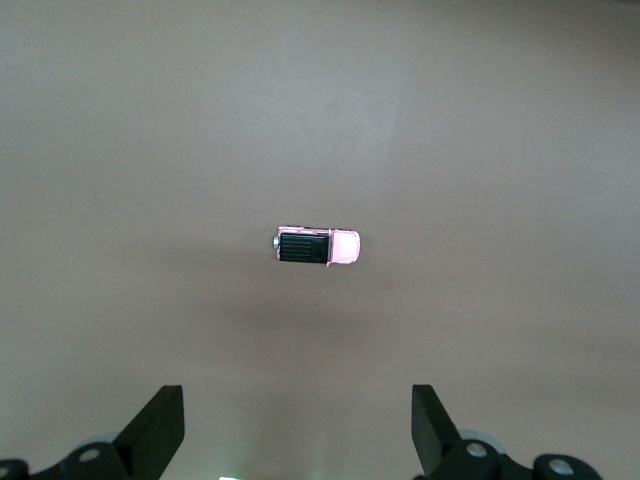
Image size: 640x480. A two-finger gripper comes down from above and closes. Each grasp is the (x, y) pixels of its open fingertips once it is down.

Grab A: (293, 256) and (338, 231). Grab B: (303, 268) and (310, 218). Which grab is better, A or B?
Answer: B

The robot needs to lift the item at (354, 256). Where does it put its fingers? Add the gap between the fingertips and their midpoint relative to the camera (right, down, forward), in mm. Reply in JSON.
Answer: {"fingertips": [[315, 265], [318, 222]], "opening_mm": 69, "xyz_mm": [-10, 0, 604]}

